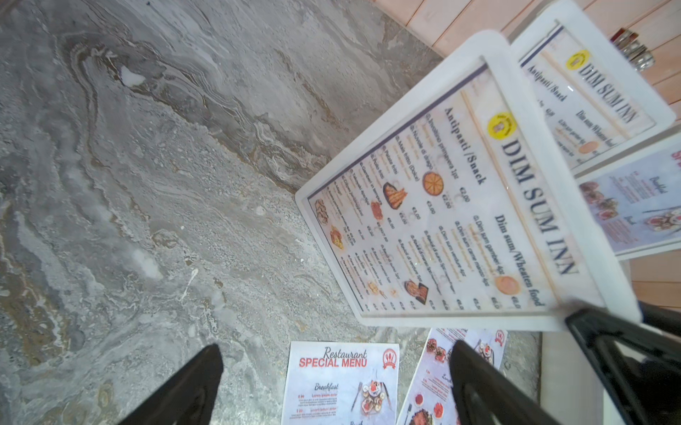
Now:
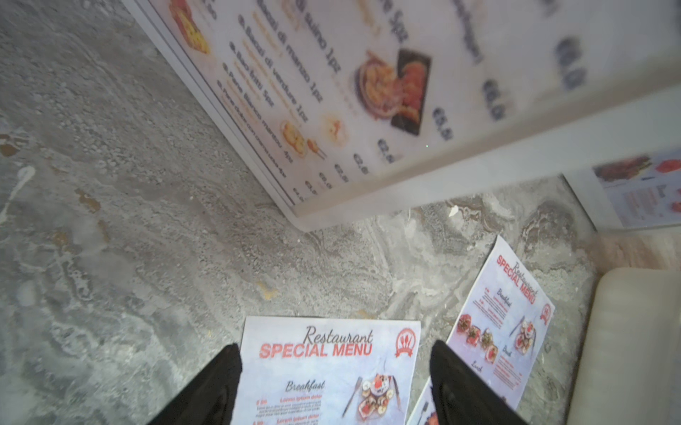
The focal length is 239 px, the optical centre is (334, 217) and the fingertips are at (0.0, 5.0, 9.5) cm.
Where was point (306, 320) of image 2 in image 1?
[325, 343]
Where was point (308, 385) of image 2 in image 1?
[328, 386]
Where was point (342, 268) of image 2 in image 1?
[344, 310]
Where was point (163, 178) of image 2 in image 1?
[250, 267]
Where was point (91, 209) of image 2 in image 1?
[219, 286]
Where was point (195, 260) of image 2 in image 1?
[264, 309]
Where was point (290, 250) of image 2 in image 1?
[313, 300]
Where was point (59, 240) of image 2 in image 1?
[205, 303]
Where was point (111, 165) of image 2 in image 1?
[228, 264]
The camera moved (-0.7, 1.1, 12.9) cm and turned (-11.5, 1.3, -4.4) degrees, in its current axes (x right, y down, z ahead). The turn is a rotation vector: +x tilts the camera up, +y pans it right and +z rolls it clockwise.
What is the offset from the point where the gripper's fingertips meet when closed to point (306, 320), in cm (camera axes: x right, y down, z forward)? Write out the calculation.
Match in image 1: (325, 343)
Lens distortion: small, but non-square pixels can throw off triangulation
Estimated depth ≈ 15.8 cm
Right of the camera ≈ -1.8 cm
Down from the camera ≈ 6.4 cm
From the fingertips = (right, down, depth) - fingertips = (-1.8, 6.4, 15.8) - (0.0, 5.0, 9.5) = (-1.8, 1.4, 6.3) cm
Between the fingers? no
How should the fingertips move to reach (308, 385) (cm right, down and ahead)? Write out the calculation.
Match in image 1: (328, 386)
Lens distortion: small, but non-square pixels can throw off triangulation
Estimated depth ≈ 16.0 cm
Right of the camera ≈ -1.8 cm
Down from the camera ≈ 10.6 cm
From the fingertips = (right, down, depth) - fingertips = (-1.8, 10.6, 16.0) - (0.0, 5.0, 9.5) = (-1.8, 5.6, 6.5) cm
Between the fingers? no
